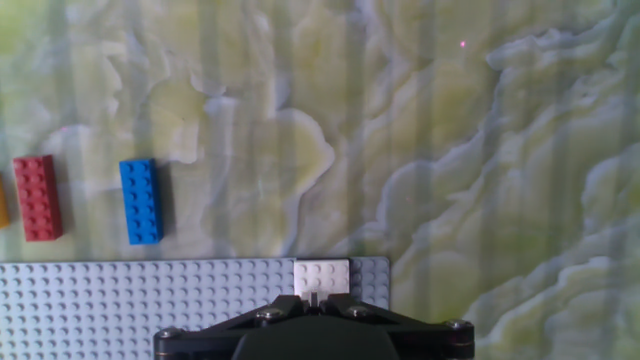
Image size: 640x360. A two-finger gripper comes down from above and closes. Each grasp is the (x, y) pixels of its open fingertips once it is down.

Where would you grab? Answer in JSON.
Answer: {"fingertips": [[6, 199], [76, 196]]}

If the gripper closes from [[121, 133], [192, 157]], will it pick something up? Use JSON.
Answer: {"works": false, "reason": "slips"}

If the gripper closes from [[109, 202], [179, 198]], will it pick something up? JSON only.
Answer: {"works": true}

